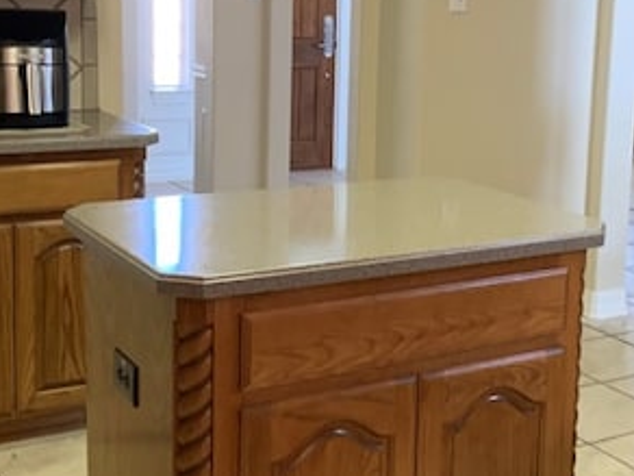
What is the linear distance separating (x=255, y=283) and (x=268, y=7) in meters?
3.80

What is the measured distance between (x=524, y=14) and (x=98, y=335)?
8.28 ft

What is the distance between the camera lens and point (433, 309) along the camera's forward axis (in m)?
2.03

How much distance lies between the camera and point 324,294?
193cm

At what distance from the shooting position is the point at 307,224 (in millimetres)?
2166

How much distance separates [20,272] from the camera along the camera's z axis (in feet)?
10.8

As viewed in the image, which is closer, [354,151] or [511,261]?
[511,261]

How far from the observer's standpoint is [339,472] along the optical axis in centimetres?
200

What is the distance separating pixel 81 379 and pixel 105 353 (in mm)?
1303

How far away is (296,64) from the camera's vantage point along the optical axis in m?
7.40

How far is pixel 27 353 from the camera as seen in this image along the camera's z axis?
335 cm

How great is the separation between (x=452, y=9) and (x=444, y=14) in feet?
0.13

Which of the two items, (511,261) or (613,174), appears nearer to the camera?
(511,261)

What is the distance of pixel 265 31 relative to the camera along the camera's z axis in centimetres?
548

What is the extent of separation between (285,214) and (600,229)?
2.06ft

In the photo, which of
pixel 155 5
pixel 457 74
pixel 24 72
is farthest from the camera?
pixel 155 5

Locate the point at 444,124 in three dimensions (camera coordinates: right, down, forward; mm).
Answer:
(471, -419, 4118)

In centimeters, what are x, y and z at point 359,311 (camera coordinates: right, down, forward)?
(7, 13, 196)

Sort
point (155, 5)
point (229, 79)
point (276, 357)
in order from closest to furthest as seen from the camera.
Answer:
point (276, 357)
point (229, 79)
point (155, 5)

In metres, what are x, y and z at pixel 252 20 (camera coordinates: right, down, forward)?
(-0.31, -1.06, 5.48)

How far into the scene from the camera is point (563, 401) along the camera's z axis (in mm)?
2227

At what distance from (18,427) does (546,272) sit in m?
1.90

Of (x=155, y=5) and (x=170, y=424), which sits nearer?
(x=170, y=424)
